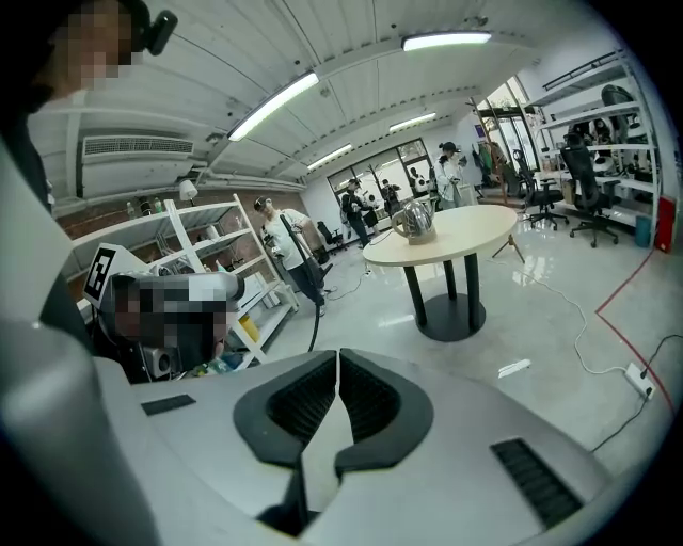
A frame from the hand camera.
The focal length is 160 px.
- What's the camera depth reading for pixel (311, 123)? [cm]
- Roughly 239 centimeters.
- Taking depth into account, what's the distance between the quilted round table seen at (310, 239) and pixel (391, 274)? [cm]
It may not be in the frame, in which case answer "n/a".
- n/a
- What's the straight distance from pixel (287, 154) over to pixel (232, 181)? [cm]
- Roughly 155 centimeters.
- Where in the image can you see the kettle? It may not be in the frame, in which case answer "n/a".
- (411, 221)
